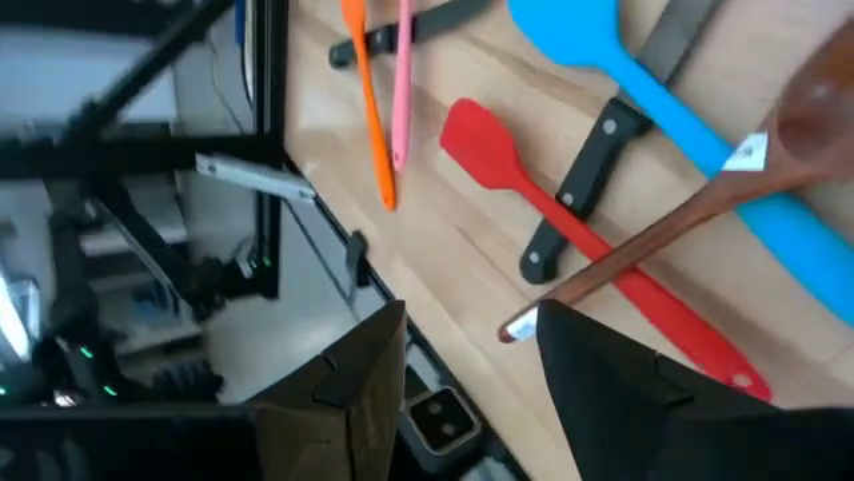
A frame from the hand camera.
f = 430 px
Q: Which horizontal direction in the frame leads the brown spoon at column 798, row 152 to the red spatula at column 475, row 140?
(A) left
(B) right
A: A
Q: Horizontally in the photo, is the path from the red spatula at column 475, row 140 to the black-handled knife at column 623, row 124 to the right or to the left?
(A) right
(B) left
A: A
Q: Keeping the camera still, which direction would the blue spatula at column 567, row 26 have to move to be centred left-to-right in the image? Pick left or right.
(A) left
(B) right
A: A
